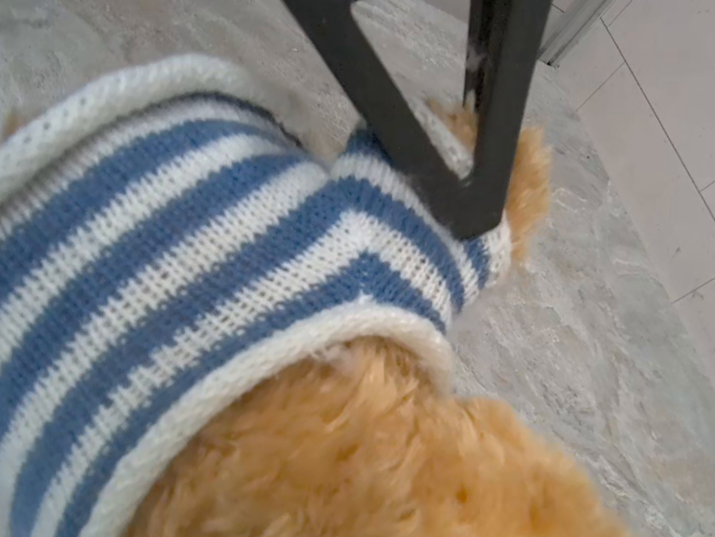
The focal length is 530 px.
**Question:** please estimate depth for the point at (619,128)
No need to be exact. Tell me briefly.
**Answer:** Around 30 inches.

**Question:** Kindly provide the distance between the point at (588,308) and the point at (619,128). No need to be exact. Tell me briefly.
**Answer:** About 14 inches.

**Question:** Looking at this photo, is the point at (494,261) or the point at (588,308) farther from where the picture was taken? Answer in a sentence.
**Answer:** It's the point at (588,308).

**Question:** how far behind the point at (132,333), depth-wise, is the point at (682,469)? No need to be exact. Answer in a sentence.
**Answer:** That's about 14 inches.

